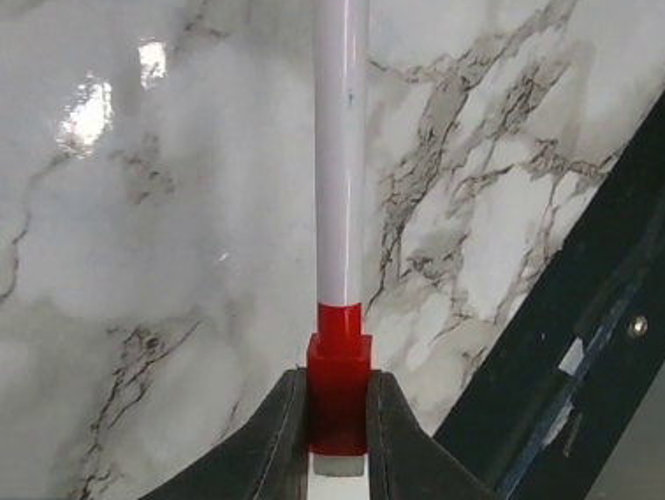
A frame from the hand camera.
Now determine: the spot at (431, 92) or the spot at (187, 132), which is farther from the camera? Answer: the spot at (431, 92)
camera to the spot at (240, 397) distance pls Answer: ~18.8cm
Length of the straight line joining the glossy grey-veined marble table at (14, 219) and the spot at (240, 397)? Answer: ~7.5cm
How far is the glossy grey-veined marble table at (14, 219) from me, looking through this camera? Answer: ~14.5cm
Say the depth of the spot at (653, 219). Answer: ~30.5cm
